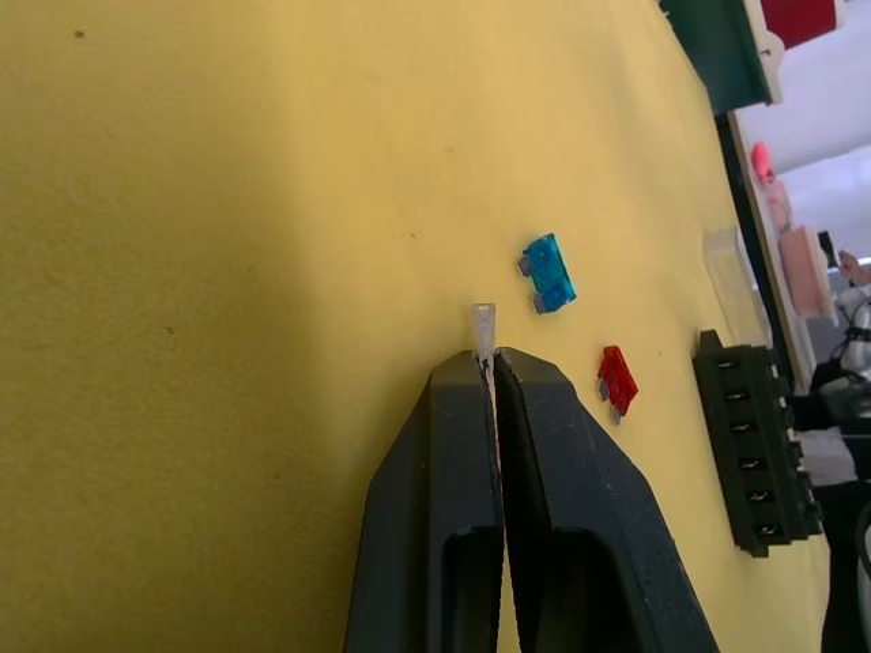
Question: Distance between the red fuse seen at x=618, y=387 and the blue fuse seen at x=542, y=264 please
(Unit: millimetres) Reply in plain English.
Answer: Straight-line distance, the red fuse seen at x=618, y=387 to the blue fuse seen at x=542, y=264: 51 millimetres.

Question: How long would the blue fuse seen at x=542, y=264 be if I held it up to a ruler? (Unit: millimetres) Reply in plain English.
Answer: In the real world, the longest dimension of the blue fuse seen at x=542, y=264 is about 18 millimetres.

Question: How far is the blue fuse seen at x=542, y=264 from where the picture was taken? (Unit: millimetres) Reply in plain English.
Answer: The camera sees the blue fuse seen at x=542, y=264 at a depth of 135 millimetres.

